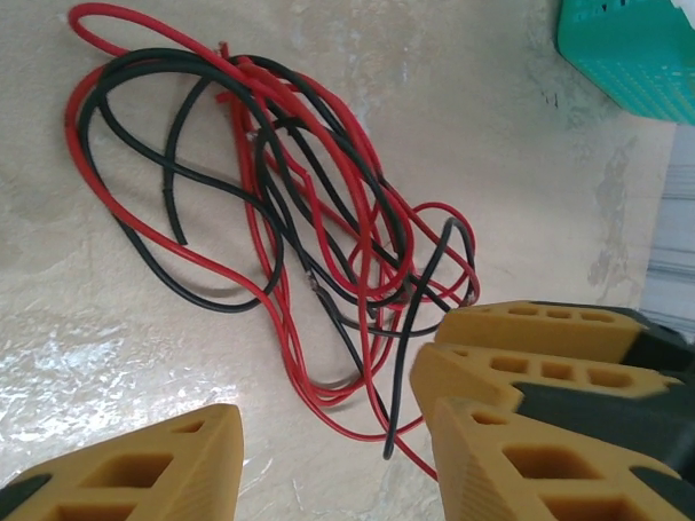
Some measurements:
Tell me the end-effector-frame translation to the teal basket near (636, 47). 19.3 cm right / 6.8 cm up / 24.4 cm forward
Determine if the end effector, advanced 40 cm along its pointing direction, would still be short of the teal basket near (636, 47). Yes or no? no
